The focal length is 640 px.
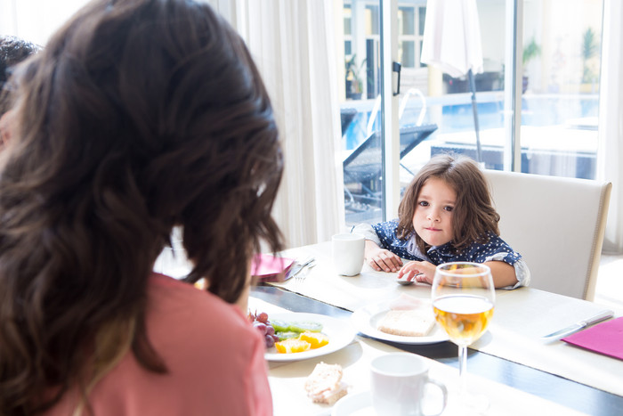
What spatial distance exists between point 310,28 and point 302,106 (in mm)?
354

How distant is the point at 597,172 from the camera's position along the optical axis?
463 centimetres

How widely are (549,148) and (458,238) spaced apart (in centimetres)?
336

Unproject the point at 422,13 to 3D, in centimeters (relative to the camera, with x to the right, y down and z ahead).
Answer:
(65, -114, 374)

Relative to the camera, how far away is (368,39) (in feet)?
11.6

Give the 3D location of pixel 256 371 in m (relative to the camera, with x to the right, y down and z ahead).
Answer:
(-0.05, 0.14, 0.54)

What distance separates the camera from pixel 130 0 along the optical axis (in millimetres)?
554

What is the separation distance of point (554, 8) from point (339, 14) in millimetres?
2027

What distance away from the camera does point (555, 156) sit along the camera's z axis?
4.81m

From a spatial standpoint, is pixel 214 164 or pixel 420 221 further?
pixel 420 221

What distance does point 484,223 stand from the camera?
175 centimetres

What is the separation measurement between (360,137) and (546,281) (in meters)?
2.00

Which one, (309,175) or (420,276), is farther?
(309,175)

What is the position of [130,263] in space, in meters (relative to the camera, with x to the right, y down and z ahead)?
(-0.15, 0.05, 0.52)

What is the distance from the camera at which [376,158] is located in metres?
3.65

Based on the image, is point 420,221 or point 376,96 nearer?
point 420,221

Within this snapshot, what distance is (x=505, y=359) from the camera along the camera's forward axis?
1038 millimetres

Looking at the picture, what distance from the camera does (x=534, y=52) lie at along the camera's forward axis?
4543mm

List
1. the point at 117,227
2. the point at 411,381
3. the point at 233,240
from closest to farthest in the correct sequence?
the point at 117,227
the point at 233,240
the point at 411,381

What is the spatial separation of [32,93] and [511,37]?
4.21 meters

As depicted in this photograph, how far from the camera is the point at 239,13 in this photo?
2.76 m

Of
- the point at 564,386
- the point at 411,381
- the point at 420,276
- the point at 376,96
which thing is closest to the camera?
the point at 411,381

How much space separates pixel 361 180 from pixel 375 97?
0.48 m
